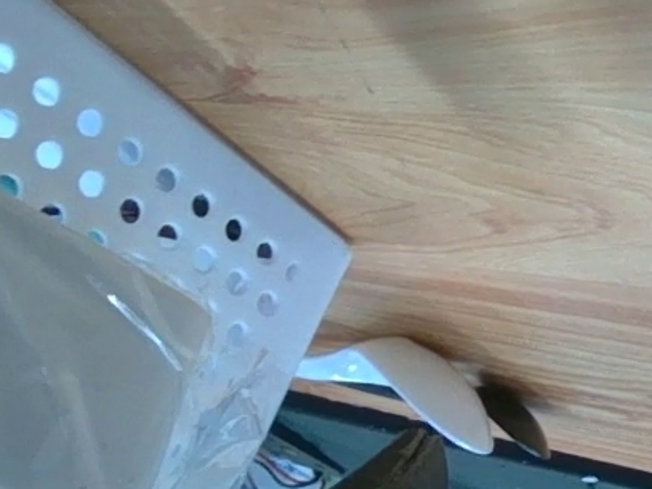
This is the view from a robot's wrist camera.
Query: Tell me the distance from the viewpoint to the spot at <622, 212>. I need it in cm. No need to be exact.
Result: The depth is 17 cm.
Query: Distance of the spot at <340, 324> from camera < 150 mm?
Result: no
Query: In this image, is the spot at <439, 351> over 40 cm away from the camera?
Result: no
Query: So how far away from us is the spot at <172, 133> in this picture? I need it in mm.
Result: About 214 mm from the camera.
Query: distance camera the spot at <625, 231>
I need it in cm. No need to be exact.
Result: 18 cm or so.
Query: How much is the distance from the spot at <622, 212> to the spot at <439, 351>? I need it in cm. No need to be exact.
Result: The distance is about 14 cm.
